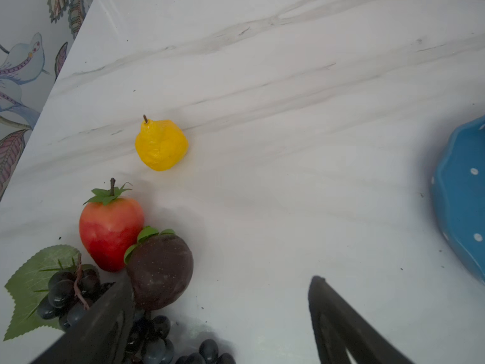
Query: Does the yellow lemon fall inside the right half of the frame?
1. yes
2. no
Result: 2.
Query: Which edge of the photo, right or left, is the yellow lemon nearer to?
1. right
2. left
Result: 2.
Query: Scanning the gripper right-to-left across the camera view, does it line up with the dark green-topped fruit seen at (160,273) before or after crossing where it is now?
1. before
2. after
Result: 2.
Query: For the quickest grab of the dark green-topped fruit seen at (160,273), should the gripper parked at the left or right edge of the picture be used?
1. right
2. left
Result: 2.
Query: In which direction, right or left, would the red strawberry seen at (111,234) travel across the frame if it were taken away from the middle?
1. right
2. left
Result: 2.
